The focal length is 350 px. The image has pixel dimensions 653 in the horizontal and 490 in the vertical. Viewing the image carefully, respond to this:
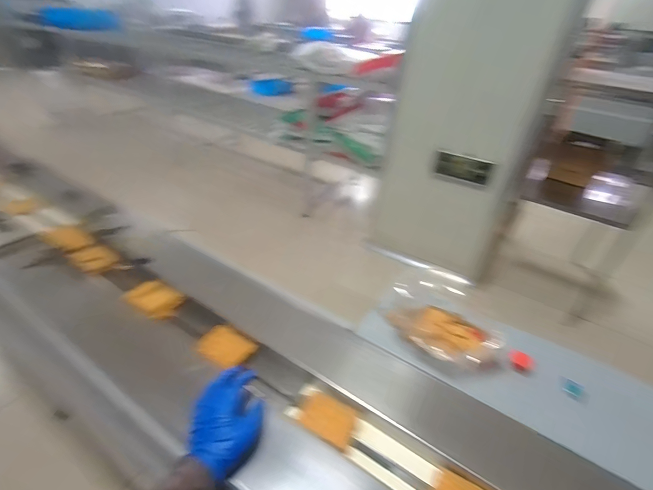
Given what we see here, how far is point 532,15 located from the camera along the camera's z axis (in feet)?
4.41

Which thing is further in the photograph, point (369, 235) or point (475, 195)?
point (369, 235)

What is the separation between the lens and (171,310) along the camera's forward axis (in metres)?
0.76

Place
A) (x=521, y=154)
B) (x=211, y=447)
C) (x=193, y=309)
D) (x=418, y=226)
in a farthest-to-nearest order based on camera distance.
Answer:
1. (x=418, y=226)
2. (x=521, y=154)
3. (x=193, y=309)
4. (x=211, y=447)

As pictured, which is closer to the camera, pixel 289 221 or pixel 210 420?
pixel 210 420

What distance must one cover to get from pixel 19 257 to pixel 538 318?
248.3 centimetres

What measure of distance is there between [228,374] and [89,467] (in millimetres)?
1159

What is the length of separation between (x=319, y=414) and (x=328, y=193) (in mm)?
2322

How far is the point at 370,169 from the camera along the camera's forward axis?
86.25 inches

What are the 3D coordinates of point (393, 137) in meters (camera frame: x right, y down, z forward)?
(0.388, -0.622, 2.007)

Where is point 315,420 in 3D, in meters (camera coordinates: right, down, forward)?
(-0.018, 0.288, 0.572)

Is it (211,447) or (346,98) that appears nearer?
(211,447)

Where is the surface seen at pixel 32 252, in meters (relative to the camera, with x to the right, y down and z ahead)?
(-0.695, 0.017, 0.822)

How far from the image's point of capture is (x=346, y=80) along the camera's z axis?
7.785 ft

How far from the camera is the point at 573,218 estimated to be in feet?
7.48

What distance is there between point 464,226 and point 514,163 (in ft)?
1.45

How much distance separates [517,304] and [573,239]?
56.7 cm

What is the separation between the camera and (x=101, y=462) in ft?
4.16

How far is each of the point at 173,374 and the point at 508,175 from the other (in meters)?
1.75

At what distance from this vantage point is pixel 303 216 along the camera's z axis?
2.61 m

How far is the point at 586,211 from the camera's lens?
2081 millimetres

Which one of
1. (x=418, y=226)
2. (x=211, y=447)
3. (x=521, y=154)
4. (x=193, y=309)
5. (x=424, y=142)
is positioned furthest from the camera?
(x=418, y=226)

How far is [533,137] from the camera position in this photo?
5.360 ft
